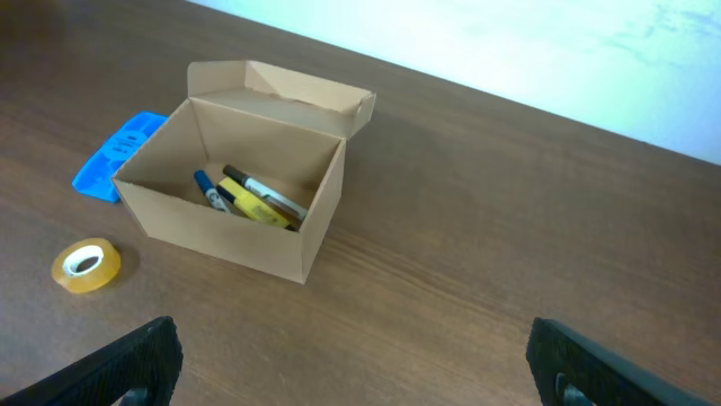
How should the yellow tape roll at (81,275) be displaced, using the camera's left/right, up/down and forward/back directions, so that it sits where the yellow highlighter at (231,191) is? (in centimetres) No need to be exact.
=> right 12 / up 9 / forward 9
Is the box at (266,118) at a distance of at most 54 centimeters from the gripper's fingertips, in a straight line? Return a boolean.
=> true
